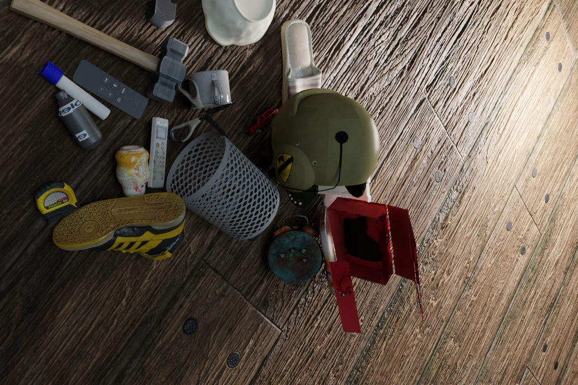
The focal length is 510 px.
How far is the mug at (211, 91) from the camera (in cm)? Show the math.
Edges: (187, 77), (228, 77)
True size across the line of sight ≈ 8.3 cm
Apparent size = 228 − 187 = 41 px
Depth = focal length × true size / apparent size = 510 × 8.3 / 41 = 103.2 cm
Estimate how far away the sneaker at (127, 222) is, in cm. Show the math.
Edges: (53, 229), (184, 229)
True size across the line of sight ≈ 24.3 cm
Apparent size = 184 − 53 = 131 px
Depth = focal length × true size / apparent size = 510 × 24.3 / 131 = 94.6 cm
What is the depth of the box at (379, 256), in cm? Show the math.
Edges: (359, 200), (359, 333)
True size across the line of sight ≈ 29.8 cm
Apparent size = 333 − 200 = 133 px
Depth = focal length × true size / apparent size = 510 × 29.8 / 133 = 114.3 cm
